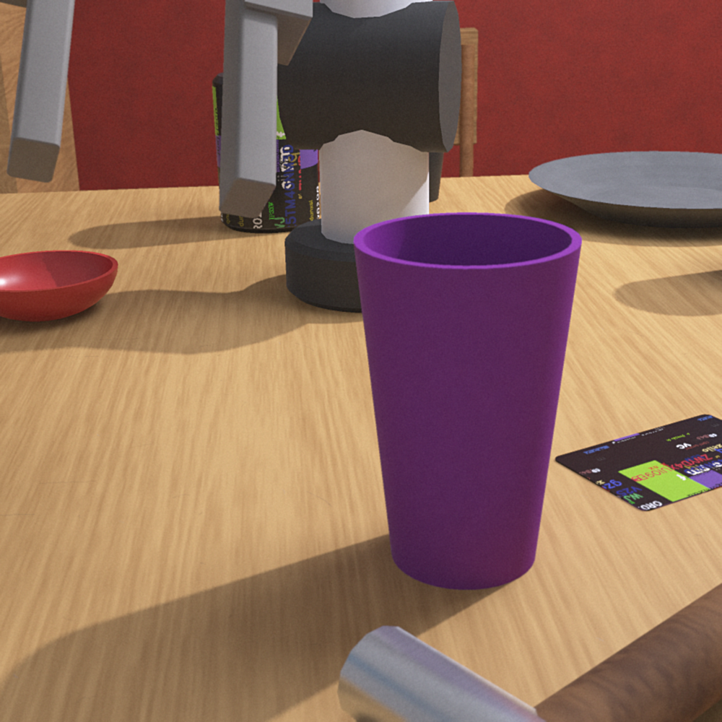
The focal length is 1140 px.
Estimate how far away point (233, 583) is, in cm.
37.8
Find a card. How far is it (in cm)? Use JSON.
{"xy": [655, 463], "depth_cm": 45.5}
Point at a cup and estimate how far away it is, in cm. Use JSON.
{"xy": [466, 384], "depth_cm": 33.9}
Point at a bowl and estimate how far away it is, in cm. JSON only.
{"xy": [50, 276], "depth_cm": 69.2}
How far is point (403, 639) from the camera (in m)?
0.300
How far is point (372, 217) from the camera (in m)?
0.647
